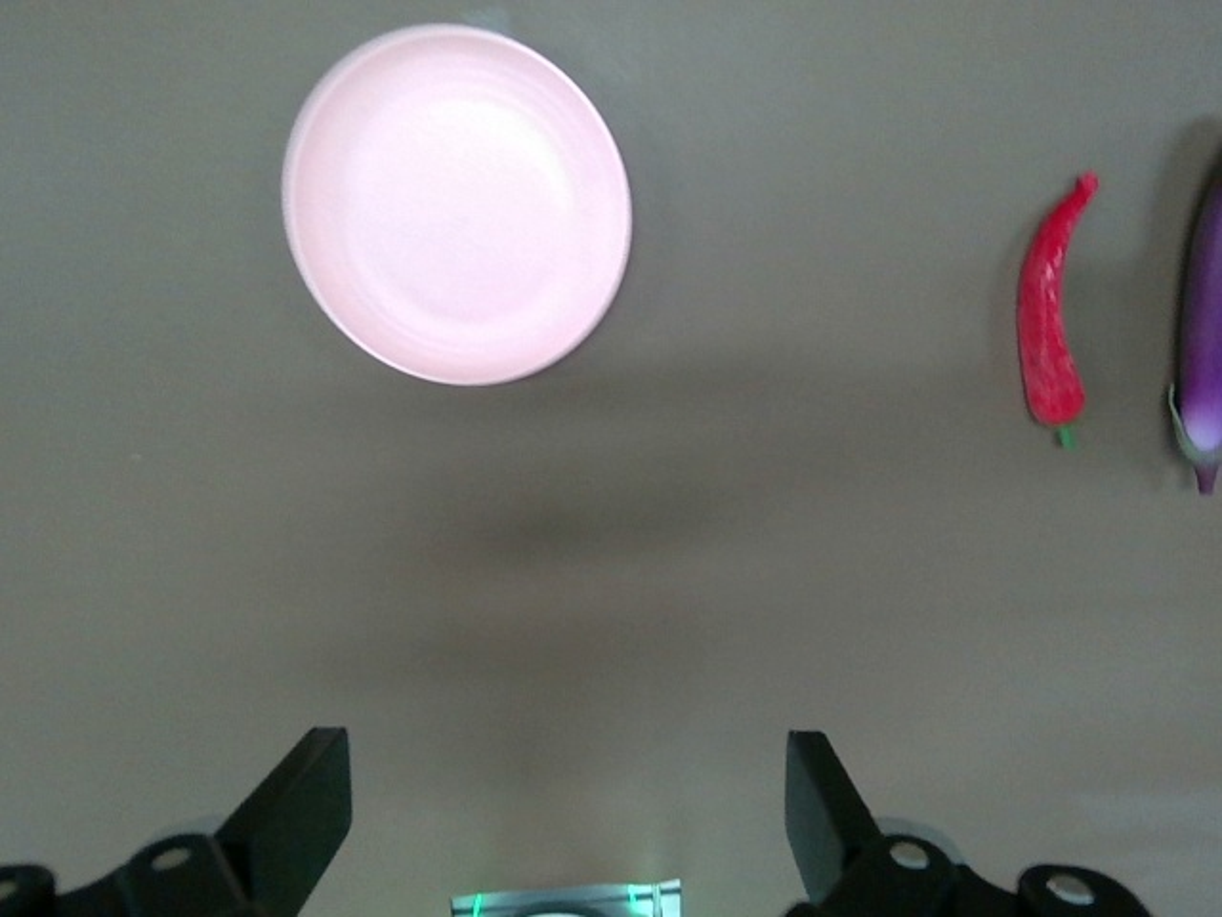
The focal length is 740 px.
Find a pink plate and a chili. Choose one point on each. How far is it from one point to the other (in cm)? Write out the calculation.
Pink plate: at (457, 201), depth ≈ 44.5 cm
Chili: at (1051, 314), depth ≈ 47.2 cm
Difference across the image ≈ 38.0 cm
Depth difference = 47.2 - 44.5 = 2.7 cm
Straight-line distance = √(difference across the image² + depth difference²) = √(38.0² + 2.7²) = 38.1 cm
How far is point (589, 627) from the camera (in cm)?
54.8
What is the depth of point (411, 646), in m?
0.546
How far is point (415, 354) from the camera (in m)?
0.464
